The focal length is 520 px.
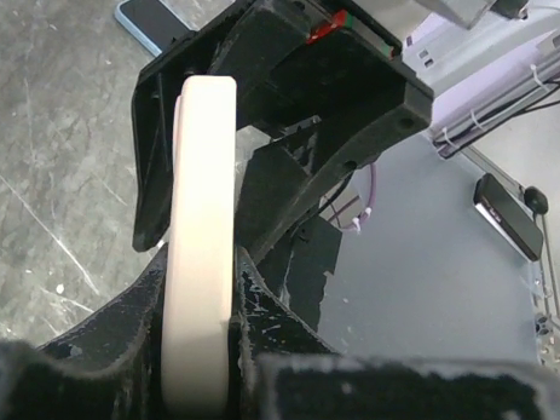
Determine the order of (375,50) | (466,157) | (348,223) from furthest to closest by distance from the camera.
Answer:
(466,157) > (348,223) > (375,50)

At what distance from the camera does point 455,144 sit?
89.4 centimetres

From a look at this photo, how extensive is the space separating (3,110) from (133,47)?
7.39 inches

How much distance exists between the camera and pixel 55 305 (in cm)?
40.7

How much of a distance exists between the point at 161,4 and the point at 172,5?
32 mm

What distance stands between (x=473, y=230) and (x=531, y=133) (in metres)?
0.331

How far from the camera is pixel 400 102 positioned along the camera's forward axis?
8.47 inches

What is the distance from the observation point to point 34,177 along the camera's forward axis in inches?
17.45

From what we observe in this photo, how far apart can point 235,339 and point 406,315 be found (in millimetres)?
605

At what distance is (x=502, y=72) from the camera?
0.826 m

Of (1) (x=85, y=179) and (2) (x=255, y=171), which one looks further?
(1) (x=85, y=179)

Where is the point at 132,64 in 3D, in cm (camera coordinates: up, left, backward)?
(16.5, 16.8, -57.6)

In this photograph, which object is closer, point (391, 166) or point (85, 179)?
point (85, 179)

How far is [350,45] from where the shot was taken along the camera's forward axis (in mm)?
202

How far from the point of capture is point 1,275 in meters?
0.391

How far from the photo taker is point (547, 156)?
1.110 meters

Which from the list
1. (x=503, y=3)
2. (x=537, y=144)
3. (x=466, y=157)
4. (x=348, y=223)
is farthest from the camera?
(x=537, y=144)

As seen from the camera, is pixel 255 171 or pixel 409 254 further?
pixel 409 254

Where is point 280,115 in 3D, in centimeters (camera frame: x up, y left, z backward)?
(4.6, 0.1, -25.3)

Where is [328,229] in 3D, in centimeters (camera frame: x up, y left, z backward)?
(-2.3, -5.7, -64.0)

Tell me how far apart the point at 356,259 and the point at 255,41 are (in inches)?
19.32

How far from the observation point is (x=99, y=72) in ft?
1.776

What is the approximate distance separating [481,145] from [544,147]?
128 millimetres
